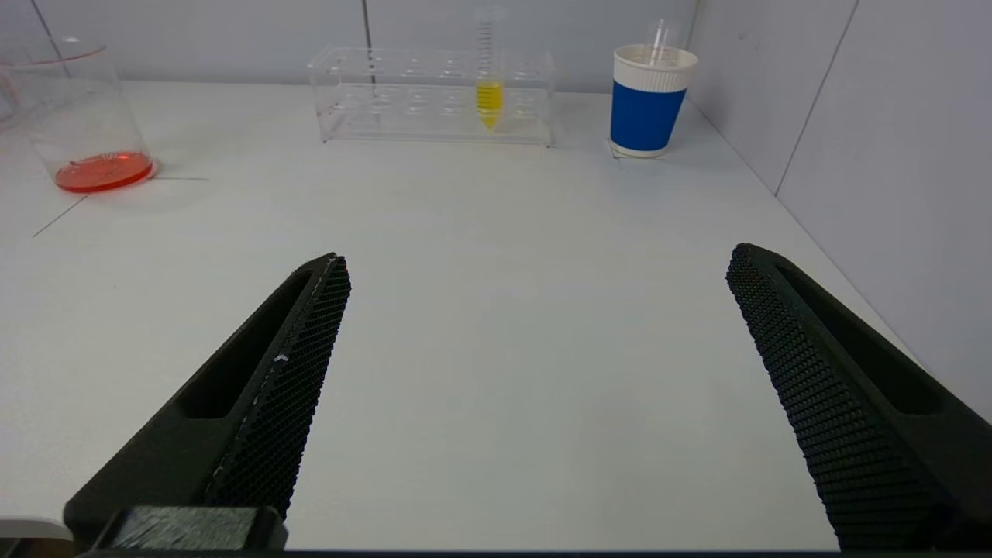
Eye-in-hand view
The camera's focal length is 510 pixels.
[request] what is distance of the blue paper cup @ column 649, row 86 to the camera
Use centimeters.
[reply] Around 45.3 cm
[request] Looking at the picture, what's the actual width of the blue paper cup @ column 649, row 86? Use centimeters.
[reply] Around 6.2 cm
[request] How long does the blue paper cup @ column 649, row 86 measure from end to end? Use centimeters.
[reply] Around 8.8 cm
